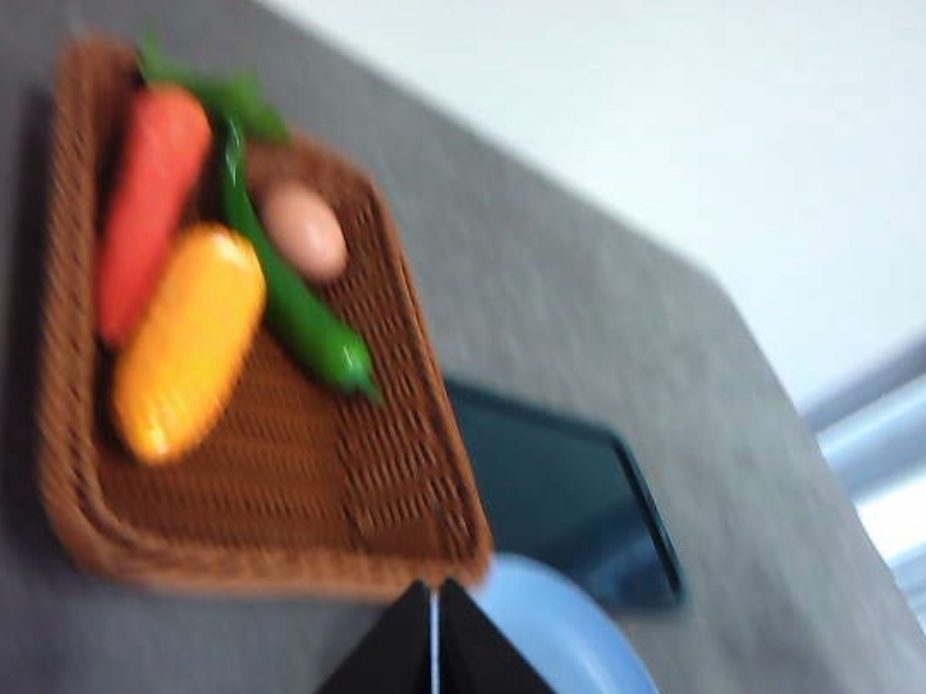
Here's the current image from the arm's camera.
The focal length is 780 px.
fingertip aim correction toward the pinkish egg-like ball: 75 mm left, then 12 mm up
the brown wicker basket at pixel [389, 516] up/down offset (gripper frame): 111 mm down
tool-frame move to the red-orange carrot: 134 mm left, then 45 mm up, then 277 mm forward
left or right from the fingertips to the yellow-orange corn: left
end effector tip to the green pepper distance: 315 mm
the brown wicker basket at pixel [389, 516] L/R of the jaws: left
